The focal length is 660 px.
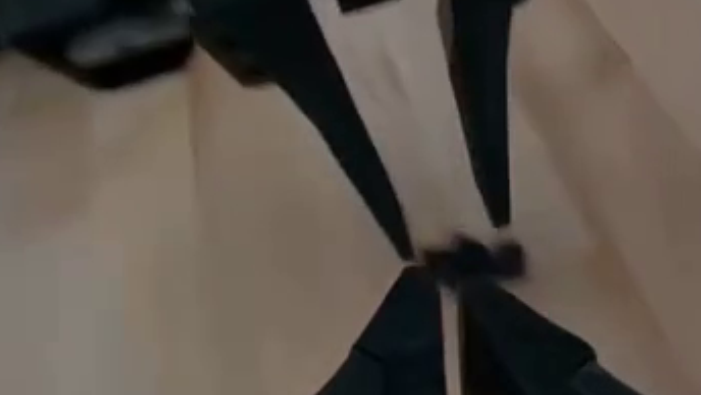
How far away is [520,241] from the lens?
0.221m

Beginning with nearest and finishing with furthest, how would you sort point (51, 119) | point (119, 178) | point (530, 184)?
point (530, 184) → point (119, 178) → point (51, 119)

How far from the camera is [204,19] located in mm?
159

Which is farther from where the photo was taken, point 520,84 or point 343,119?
point 520,84

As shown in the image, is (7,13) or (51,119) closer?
(7,13)

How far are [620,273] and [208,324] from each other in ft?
0.454

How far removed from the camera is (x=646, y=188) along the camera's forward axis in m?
0.222

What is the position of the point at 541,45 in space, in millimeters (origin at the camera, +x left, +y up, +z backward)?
(-82, 66, -277)

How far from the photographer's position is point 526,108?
10.12 inches

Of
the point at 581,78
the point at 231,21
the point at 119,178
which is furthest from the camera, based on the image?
the point at 119,178

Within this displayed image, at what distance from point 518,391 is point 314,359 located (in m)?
0.149

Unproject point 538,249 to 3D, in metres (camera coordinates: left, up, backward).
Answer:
(-0.064, -0.018, -0.218)

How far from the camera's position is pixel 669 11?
273 mm

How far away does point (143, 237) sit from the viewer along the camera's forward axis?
262 millimetres

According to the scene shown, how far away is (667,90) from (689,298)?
0.301ft

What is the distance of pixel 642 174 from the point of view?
226 mm

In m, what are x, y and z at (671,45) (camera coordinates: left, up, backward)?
(-0.133, 0.063, -0.260)

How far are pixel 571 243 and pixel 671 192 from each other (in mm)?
41

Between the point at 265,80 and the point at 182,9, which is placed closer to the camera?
the point at 182,9

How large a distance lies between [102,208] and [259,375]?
0.107m

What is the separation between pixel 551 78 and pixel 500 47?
111 millimetres

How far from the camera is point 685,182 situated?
0.720ft

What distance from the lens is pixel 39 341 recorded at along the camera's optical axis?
0.800ft
